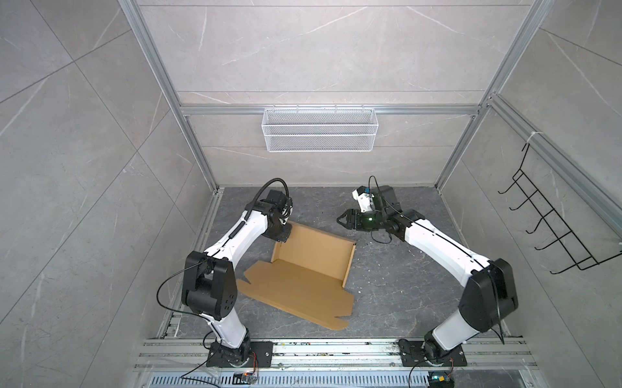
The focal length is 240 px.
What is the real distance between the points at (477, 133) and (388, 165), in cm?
38.3
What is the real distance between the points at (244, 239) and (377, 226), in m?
0.39
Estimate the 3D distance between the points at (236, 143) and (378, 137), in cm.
64.3
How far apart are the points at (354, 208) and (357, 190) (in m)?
0.35
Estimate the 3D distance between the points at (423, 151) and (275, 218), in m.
0.82
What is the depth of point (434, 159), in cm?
116.2
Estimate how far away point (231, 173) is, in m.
1.22
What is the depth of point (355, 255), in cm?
98.2
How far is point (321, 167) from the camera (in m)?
1.19
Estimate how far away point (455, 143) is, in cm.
108.3
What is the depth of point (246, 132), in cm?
102.9
